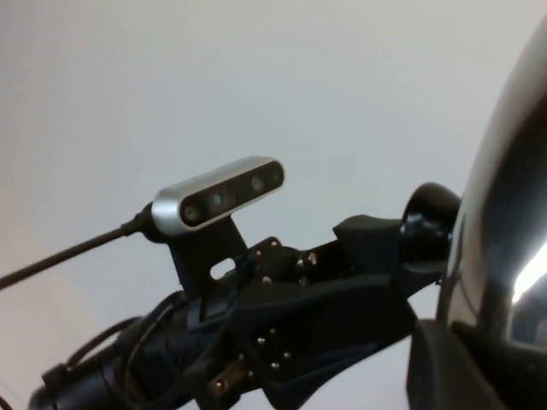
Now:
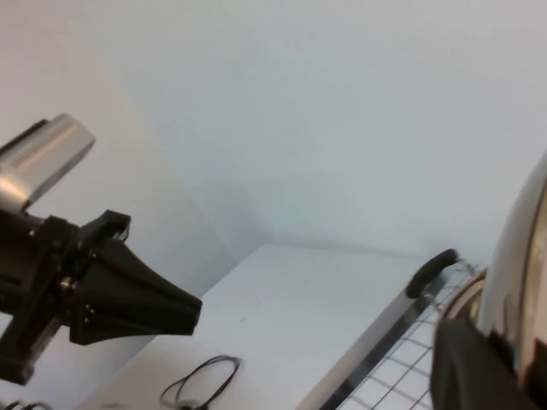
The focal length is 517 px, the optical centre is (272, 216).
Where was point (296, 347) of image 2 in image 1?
out of view
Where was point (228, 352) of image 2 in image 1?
out of view
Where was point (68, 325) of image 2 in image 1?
moved
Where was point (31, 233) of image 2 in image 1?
moved
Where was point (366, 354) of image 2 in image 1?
out of view
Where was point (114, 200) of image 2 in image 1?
out of view
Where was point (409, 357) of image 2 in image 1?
out of view
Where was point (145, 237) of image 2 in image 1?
out of view
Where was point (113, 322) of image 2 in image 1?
moved
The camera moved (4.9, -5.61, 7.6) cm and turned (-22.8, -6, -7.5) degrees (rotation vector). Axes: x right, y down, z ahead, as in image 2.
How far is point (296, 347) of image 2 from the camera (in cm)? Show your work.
Same point in image 1: out of view, so can't triangulate
Estimated depth ≈ 91.4 cm
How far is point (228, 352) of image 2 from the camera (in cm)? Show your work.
Same point in image 1: out of view, so can't triangulate
Estimated depth ≈ 102.1 cm
